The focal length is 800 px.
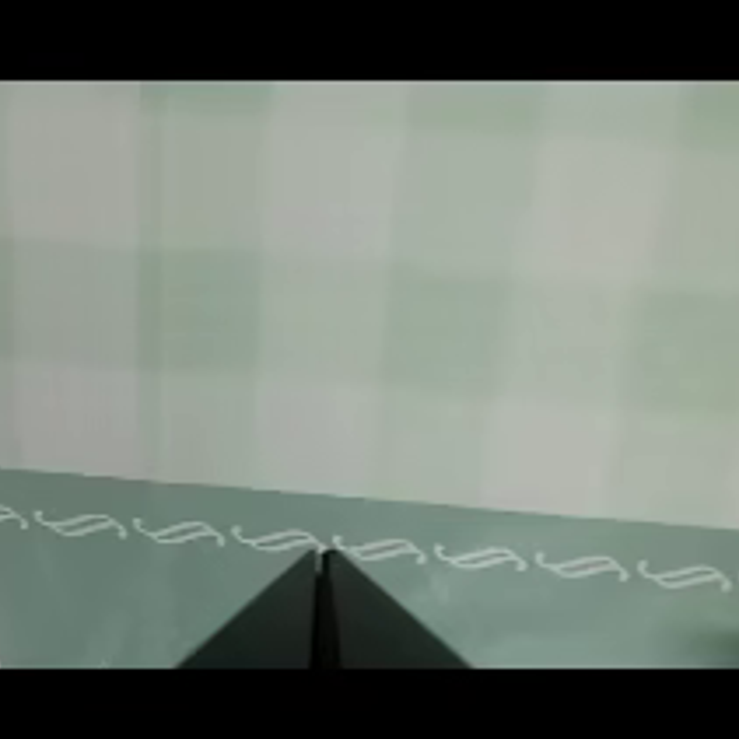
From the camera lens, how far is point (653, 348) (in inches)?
11.02

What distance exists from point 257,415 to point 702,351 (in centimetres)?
15.3

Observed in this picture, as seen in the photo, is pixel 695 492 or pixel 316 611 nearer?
pixel 316 611

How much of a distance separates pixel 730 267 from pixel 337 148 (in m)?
0.133

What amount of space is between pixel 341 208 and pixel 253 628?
0.157 metres

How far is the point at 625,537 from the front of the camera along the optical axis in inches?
11.76

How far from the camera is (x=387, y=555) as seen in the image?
0.977 ft

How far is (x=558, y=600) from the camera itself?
0.998 feet

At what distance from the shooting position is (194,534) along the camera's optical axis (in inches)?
11.53

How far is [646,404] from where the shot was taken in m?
0.285

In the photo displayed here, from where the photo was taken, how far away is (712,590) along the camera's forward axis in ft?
1.003

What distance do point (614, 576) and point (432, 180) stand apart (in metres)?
0.160

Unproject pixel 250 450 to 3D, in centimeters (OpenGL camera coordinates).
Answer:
(-4.3, -2.9, -28.5)

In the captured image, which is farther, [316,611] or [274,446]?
[274,446]

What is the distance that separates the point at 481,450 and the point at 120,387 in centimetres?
12.9

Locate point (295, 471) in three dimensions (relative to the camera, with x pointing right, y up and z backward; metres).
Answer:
(-0.027, -0.037, -0.287)

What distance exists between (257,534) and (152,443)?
51 millimetres

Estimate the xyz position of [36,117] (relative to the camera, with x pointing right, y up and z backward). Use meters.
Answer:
(-0.105, 0.080, -0.253)

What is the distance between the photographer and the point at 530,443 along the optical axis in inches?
11.31

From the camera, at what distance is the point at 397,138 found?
10.17 inches
